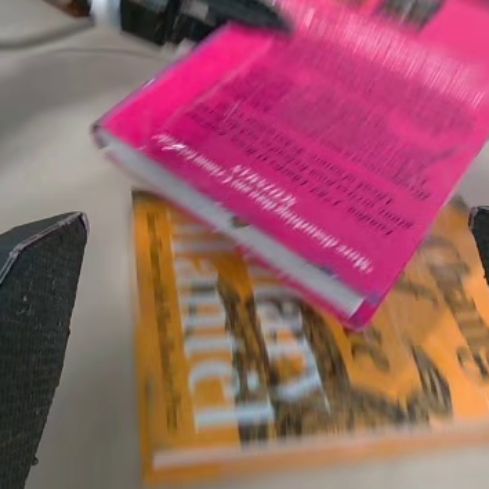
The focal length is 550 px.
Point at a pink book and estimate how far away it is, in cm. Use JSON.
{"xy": [321, 141], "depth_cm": 27.4}
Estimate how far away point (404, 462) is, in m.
0.265
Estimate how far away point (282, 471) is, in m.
0.252
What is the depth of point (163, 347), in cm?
25.7
